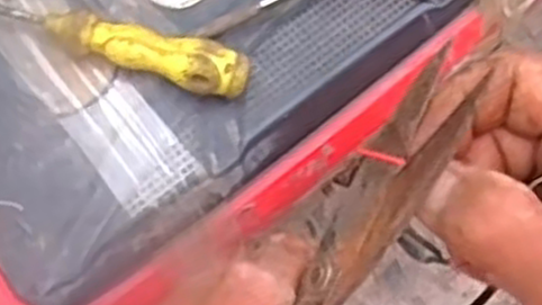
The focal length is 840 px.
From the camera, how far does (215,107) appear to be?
49.1 centimetres

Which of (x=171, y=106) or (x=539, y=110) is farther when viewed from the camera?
(x=171, y=106)

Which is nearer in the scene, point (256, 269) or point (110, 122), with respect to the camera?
point (256, 269)

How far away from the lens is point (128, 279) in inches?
18.64

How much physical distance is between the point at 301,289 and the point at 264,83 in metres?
0.235

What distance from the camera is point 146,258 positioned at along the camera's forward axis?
47.3cm

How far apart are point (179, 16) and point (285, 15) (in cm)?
6.4

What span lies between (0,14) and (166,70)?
0.108 m

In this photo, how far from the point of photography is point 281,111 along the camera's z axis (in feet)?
1.628

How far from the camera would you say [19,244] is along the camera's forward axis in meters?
0.453

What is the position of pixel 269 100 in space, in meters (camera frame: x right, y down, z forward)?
(-0.001, -0.030, 0.496)

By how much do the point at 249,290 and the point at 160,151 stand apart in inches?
8.62

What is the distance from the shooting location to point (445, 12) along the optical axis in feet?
1.775

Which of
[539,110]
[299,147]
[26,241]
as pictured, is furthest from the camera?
[299,147]

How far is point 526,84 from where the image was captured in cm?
26.2

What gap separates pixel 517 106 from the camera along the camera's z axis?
0.265m

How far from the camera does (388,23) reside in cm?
52.8

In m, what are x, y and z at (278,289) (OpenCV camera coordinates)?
(0.002, 0.043, 0.273)

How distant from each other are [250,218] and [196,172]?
4.7 cm

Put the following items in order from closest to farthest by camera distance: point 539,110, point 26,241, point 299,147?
point 539,110
point 26,241
point 299,147

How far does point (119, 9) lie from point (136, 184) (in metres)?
0.109

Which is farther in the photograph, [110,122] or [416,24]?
[416,24]

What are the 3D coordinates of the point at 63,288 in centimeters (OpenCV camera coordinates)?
(-11.2, 7.3, 45.3)
